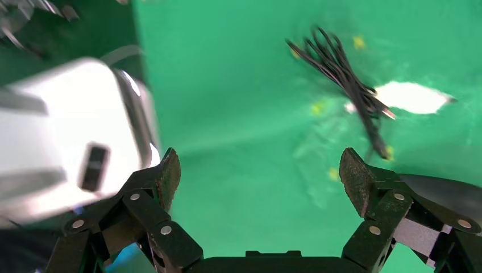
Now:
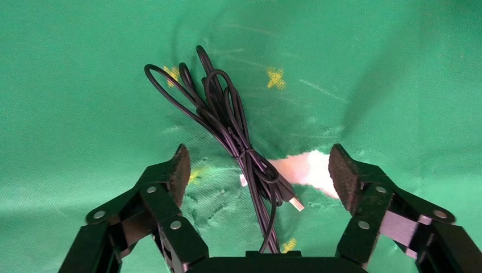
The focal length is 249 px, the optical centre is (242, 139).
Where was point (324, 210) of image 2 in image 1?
[407, 120]
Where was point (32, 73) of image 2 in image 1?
[213, 63]
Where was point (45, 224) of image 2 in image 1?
[220, 157]
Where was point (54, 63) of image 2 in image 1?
[226, 55]
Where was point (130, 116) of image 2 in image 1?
[272, 78]
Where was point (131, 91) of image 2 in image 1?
[271, 63]
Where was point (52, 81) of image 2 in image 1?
[224, 65]
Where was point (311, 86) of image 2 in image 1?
[381, 42]
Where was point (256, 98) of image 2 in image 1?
[348, 54]
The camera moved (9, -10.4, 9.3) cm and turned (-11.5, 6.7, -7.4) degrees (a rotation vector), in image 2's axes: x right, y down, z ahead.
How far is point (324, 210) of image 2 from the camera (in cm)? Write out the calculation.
Same point in image 1: (407, 120)
Lens distortion: small
With the camera's turn undone = (407, 120) rotated by (11.5, -6.7, 7.4) degrees = (376, 91)
Disparity in y = 91 - 210 = -119 px
Pixels from centre = 91 - 139 = -48 px
Depth = (focal length * move down - pixels from centre * move ahead) / disparity = (249 * (-10.4) - (-48) * 9.3) / (-119) = (-2589.6 - (-446.4)) / (-119) = -2143.2 / (-119) = 18.0 cm
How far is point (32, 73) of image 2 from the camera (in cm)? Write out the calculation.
Same point in image 1: (213, 63)
Lens distortion: small
With the camera's turn undone = (213, 63) rotated by (11.5, -6.7, 7.4) degrees = (194, -4)
Disparity in x = 194 - 32 = 162 px
Pixels from centre = 194 - 242 = -48 px
Depth = (focal length * move right - pixels from centre * move ahead) / disparity = (249 * 9 - (-48) * 9.3) / 162 = (2241 - (-446.4)) / 162 = 2687.4 / 162 = 16.6 cm
